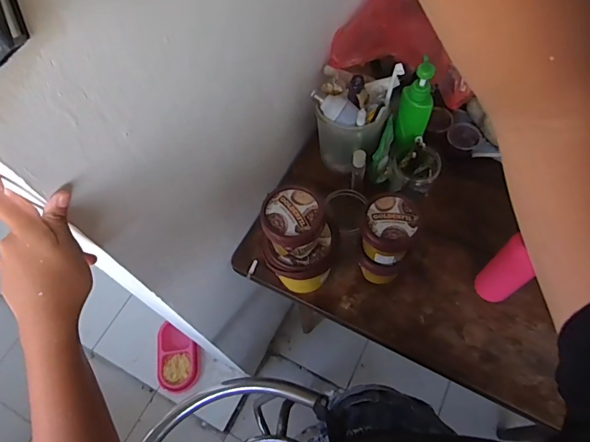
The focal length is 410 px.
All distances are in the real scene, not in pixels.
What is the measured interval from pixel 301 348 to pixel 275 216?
106.1 cm

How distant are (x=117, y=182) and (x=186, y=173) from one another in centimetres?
14.1

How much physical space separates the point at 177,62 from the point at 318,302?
0.494 metres

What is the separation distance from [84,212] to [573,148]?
423 millimetres

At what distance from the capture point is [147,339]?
1.558 m

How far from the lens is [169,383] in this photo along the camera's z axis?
149.3 centimetres

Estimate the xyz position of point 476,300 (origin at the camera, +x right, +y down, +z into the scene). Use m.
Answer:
(0.335, 0.148, 0.760)

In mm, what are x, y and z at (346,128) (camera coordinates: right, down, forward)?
(96, -171, 760)

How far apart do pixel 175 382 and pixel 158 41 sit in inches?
52.95

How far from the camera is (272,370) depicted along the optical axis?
1540mm

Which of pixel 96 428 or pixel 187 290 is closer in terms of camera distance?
pixel 96 428

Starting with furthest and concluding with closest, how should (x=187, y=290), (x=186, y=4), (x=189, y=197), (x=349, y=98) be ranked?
(x=349, y=98) → (x=187, y=290) → (x=189, y=197) → (x=186, y=4)

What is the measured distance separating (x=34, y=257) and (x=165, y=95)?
0.745ft

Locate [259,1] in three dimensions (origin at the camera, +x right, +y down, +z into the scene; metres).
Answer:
(-0.046, -0.284, 0.530)

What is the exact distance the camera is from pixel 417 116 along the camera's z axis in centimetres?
77.3

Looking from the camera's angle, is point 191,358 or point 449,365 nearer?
point 449,365

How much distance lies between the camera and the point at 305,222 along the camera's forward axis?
599 mm

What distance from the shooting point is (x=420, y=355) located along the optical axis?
0.741 m

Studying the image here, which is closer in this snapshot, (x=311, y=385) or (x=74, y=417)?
(x=74, y=417)

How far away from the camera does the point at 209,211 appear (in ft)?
2.275

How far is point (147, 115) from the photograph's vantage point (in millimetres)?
460

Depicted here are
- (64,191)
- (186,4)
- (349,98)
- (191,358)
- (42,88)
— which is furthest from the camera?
(191,358)

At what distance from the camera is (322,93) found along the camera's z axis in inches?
30.57
